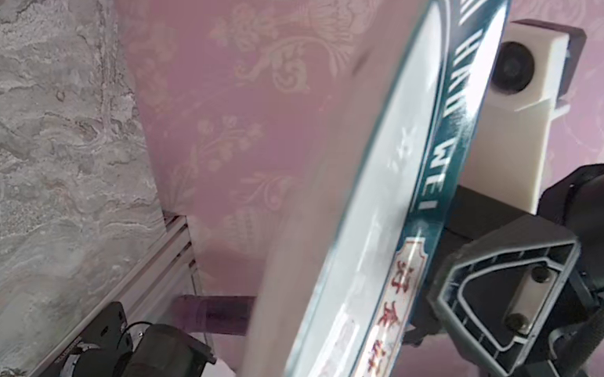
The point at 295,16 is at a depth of 68 centimetres.
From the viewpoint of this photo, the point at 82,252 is 56 centimetres away.
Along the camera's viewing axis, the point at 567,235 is 24 centimetres out.
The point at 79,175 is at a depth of 56 centimetres.
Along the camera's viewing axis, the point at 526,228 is 24 centimetres out.
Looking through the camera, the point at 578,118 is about 66 centimetres away.
